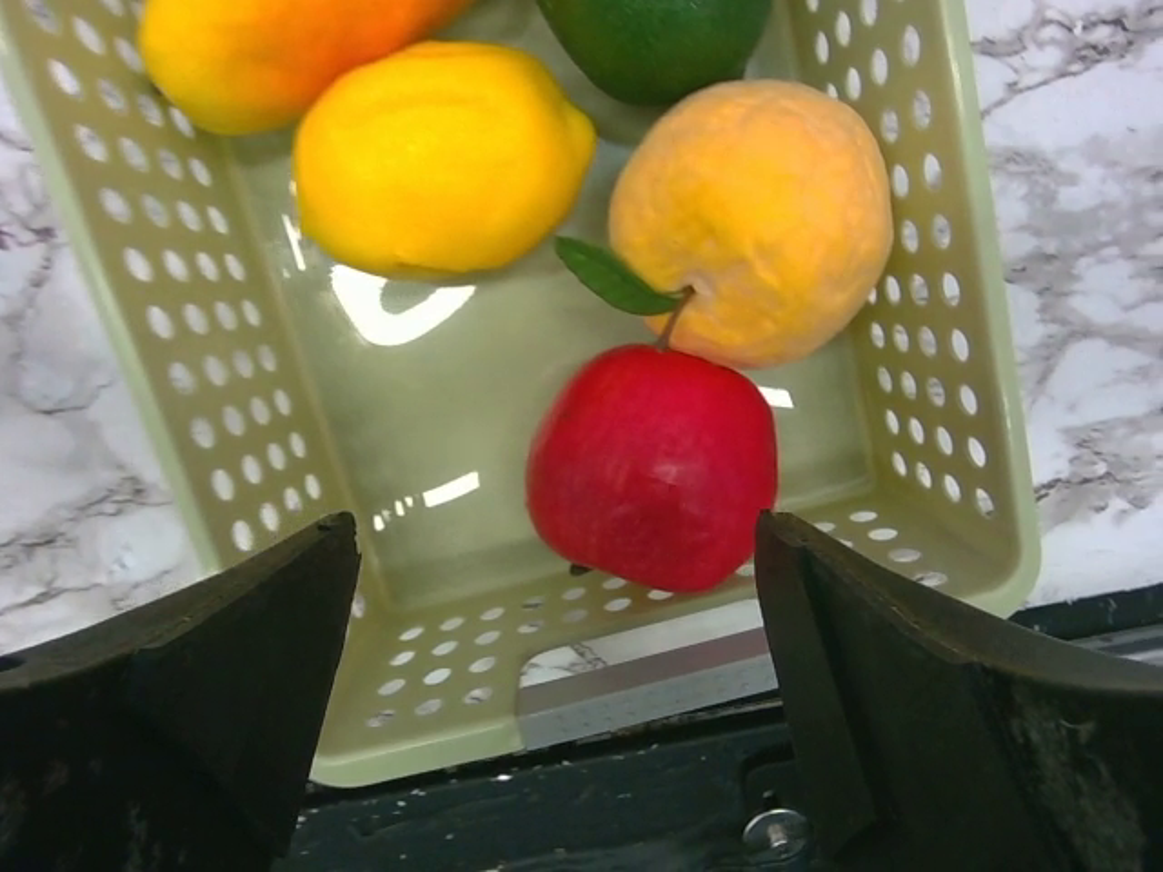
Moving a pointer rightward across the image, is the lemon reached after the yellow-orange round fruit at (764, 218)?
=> no
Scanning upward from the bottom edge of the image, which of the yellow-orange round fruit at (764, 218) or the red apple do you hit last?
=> the yellow-orange round fruit
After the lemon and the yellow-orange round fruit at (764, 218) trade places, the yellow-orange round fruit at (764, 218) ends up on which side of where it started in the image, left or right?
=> left
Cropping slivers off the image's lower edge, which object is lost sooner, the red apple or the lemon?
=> the red apple
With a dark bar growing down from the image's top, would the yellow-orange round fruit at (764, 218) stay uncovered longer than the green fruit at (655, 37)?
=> yes
